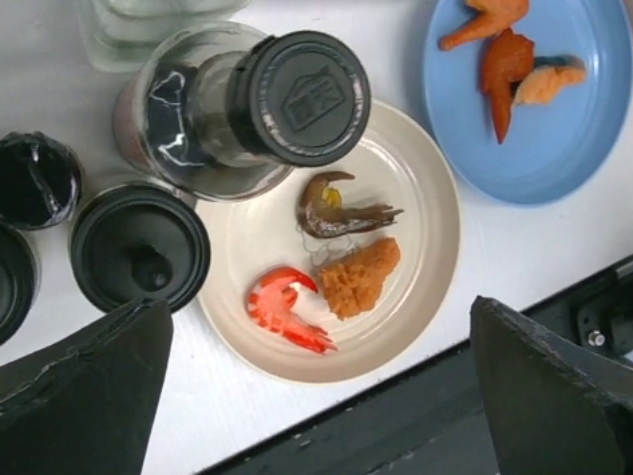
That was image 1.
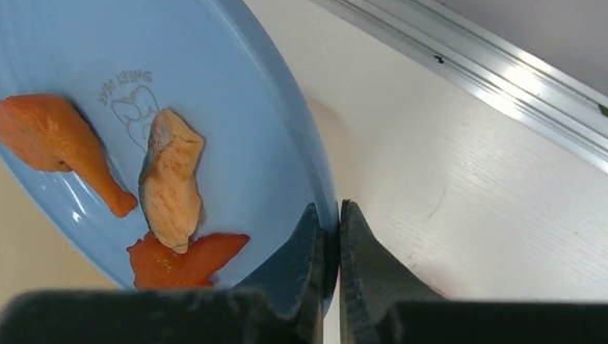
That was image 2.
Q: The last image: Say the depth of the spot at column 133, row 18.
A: The spot at column 133, row 18 sits about 154 millimeters away.
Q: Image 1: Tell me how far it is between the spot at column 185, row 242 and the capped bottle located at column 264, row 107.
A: Around 153 millimeters.
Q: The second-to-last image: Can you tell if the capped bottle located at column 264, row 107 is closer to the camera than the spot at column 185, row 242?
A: yes
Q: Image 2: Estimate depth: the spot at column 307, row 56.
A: Maybe 468 millimeters.
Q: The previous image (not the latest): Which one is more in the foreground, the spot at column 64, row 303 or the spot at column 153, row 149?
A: The spot at column 153, row 149 sits closer.
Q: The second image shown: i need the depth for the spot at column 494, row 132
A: About 418 millimeters from the camera.
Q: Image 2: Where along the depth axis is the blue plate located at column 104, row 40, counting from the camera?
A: It's about 168 millimeters away.
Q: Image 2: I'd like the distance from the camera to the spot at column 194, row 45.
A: Around 146 millimeters.
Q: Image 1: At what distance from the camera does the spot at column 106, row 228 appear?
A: Looks like 256 millimeters.
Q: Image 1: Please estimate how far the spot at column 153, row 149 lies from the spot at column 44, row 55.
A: Looks like 181 millimeters.
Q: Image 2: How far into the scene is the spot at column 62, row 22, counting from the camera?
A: The depth is 175 millimeters.
